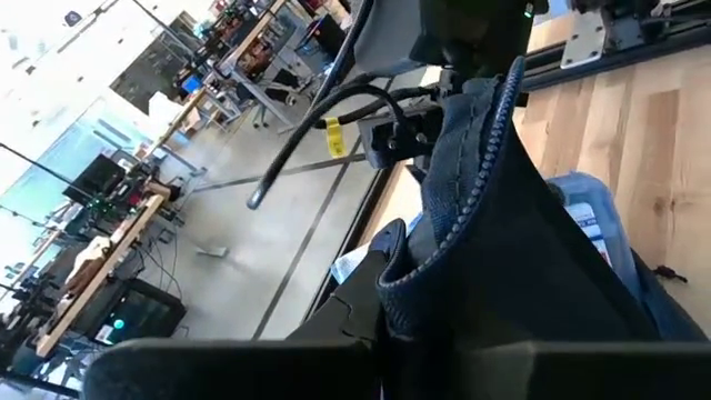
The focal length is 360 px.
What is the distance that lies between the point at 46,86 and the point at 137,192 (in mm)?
1592

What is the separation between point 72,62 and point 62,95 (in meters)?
0.372

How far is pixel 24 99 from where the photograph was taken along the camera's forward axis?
3647mm

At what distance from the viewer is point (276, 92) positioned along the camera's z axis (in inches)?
154.80

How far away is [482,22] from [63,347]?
370.5 cm

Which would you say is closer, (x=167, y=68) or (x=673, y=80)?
(x=673, y=80)

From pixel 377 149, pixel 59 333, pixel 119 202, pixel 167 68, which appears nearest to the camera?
pixel 377 149

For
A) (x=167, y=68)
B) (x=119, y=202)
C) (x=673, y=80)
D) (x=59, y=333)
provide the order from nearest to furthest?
1. (x=673, y=80)
2. (x=59, y=333)
3. (x=119, y=202)
4. (x=167, y=68)

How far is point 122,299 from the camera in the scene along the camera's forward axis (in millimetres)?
2834

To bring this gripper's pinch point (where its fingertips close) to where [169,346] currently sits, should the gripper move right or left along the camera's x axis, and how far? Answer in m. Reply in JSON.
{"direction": "left", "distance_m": 0.028}

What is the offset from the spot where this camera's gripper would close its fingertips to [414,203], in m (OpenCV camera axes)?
(0.082, -0.019, 0.476)

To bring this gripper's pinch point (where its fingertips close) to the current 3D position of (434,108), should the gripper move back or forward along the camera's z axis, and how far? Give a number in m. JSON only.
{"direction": "forward", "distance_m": 0.151}

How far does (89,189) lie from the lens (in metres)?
3.507

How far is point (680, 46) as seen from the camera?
421 millimetres

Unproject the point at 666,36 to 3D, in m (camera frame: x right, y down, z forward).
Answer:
(0.370, -0.202, 0.429)

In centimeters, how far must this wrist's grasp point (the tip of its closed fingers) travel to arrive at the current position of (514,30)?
20.0

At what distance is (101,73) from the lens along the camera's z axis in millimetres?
4019

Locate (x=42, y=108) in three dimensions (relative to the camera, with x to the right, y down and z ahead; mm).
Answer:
(-3306, -997, 3727)

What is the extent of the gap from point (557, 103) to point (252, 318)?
91.52 inches

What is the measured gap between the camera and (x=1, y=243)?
10.630 feet

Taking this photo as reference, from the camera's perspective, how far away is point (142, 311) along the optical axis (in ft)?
9.539

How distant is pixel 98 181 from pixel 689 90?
433.8cm

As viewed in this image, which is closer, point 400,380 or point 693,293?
point 400,380

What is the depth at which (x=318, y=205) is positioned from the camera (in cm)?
272.3

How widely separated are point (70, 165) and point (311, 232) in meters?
3.082

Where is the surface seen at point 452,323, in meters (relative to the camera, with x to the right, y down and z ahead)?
(0.017, 0.021, 0.063)

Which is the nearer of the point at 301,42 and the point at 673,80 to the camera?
the point at 673,80
